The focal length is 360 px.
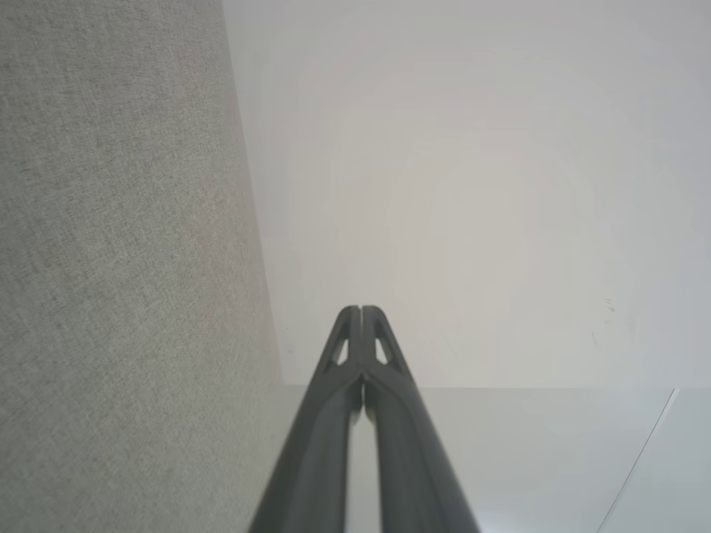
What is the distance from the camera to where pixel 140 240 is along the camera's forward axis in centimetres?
20.7

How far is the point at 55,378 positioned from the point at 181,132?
6.81 inches

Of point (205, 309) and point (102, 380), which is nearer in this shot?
point (102, 380)

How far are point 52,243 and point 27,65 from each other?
73mm

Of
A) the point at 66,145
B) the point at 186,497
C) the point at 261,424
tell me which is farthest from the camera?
the point at 261,424

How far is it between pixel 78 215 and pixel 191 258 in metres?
0.09

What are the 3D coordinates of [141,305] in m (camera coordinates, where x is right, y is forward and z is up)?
(-0.120, 0.207, -0.022)

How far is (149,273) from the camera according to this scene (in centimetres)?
21.4

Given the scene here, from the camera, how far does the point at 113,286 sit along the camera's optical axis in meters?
0.19

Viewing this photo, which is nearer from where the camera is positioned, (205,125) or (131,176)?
(131,176)

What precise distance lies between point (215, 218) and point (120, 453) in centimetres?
17.2

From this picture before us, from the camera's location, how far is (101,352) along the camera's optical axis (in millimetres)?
179

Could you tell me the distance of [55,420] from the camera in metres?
0.15

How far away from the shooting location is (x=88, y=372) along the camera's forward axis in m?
0.17

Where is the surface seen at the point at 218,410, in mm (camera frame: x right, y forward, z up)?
(-107, 290, -113)

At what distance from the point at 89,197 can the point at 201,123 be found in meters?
0.14

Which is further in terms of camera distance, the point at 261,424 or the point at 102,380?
the point at 261,424

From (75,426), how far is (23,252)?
3.20 inches

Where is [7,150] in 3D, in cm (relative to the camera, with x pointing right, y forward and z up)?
(-13.3, 13.5, 4.4)

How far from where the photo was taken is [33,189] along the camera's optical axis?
5.73 inches

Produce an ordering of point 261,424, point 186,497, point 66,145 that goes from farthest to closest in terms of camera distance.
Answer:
point 261,424 → point 186,497 → point 66,145

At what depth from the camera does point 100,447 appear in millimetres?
177

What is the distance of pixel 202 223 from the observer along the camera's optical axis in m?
0.28
